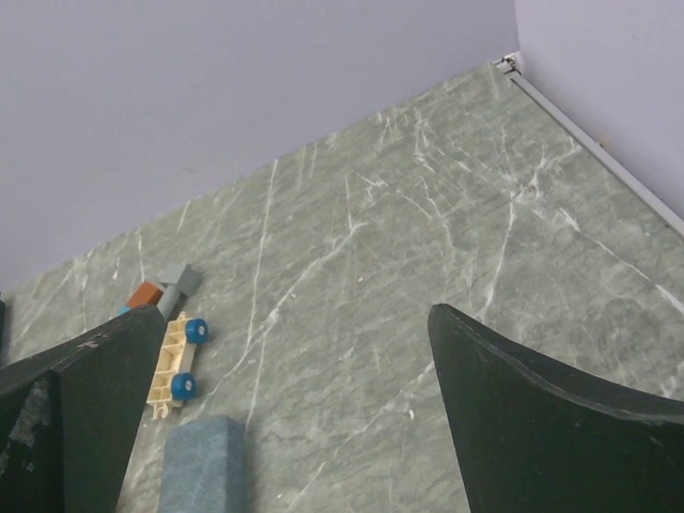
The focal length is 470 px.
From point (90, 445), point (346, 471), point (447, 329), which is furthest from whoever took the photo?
point (346, 471)

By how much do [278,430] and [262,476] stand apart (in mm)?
41

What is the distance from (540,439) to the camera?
8.1 cm

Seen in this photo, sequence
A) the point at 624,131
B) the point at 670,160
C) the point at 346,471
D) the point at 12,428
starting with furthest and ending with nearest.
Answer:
the point at 624,131 → the point at 670,160 → the point at 346,471 → the point at 12,428

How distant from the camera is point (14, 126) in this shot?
56.3 cm

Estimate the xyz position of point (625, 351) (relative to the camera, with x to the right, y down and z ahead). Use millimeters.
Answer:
(215, 72, 366)

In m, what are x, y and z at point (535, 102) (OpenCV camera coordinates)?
(0.231, -0.185, 0.570)

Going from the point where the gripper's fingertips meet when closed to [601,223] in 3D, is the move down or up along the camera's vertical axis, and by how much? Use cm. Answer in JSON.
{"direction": "up", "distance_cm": 4.8}

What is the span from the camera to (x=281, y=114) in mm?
639

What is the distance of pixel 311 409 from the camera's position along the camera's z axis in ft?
1.384

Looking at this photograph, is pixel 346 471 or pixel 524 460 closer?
pixel 524 460

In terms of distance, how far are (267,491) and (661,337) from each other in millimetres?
334

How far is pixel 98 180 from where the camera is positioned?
2.111 feet

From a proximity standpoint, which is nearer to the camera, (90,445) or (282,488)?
(90,445)

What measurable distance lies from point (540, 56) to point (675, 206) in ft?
0.853

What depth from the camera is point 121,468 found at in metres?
0.116

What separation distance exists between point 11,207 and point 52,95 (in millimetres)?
201

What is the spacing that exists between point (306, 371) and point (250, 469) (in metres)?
0.100

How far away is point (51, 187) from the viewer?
63.3 centimetres

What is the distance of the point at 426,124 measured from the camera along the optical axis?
609mm

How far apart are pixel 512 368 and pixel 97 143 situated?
0.654 meters

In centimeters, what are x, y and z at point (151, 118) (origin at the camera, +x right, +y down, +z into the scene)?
(-25.4, -18.4, 59.8)

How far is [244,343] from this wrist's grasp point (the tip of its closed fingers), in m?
0.365

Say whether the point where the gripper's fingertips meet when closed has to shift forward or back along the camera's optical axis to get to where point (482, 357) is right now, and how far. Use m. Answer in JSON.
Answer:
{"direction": "back", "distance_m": 0.043}

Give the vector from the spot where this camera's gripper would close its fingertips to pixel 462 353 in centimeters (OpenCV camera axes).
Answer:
(4.7, 0.6, -2.9)

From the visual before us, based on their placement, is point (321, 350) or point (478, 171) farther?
point (478, 171)

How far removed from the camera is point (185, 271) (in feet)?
1.817
